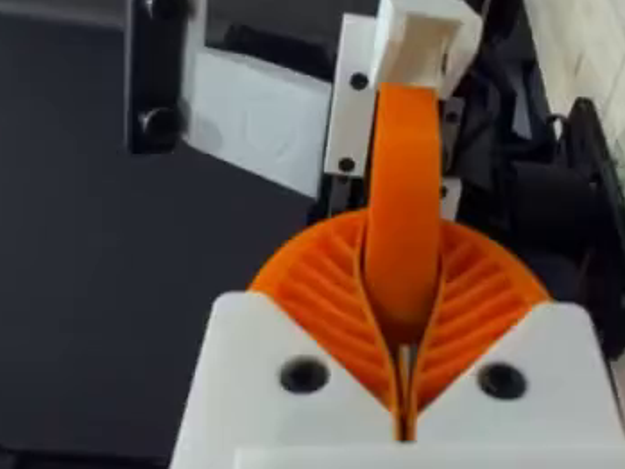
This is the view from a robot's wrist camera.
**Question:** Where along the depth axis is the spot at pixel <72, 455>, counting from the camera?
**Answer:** The camera sees the spot at pixel <72, 455> at a depth of 2.16m.

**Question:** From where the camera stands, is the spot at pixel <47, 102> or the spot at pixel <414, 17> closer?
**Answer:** For the spot at pixel <47, 102> versus the spot at pixel <414, 17>, closer to the camera is the spot at pixel <414, 17>.

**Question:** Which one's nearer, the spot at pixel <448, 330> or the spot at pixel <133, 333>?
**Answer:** Of the spot at pixel <448, 330> and the spot at pixel <133, 333>, the camera is closer to the spot at pixel <448, 330>.

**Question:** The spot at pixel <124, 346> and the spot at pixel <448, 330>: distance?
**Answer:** The distance from the spot at pixel <124, 346> to the spot at pixel <448, 330> is 2.40m.

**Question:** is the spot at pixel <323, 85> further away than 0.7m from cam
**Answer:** No

